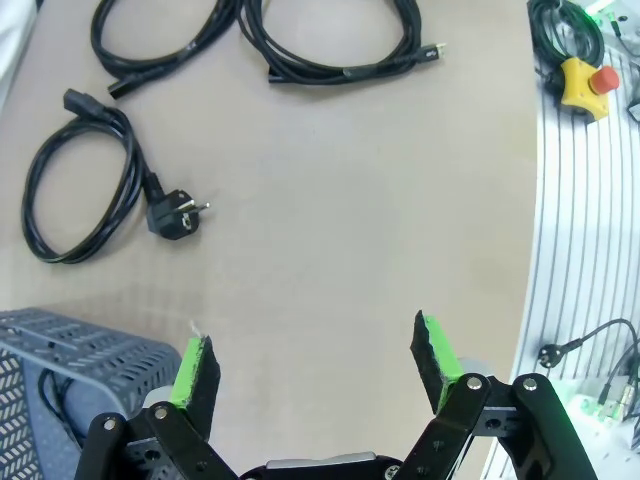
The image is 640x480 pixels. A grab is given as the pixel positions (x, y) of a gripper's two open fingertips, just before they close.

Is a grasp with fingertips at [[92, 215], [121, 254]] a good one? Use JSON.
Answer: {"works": true}

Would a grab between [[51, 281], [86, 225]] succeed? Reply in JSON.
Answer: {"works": false, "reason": "blocked"}

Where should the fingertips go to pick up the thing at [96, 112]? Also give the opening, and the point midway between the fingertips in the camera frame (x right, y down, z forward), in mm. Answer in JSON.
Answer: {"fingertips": [[102, 207], [124, 247]], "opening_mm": 44, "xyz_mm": [-186, -16, 288]}

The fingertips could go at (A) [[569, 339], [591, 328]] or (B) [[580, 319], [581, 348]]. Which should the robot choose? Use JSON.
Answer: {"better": "B", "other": "too_narrow"}

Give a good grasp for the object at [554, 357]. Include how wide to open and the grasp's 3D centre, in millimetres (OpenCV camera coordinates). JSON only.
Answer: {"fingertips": [[569, 321], [577, 352]], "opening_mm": 57, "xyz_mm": [371, 135, 430]}

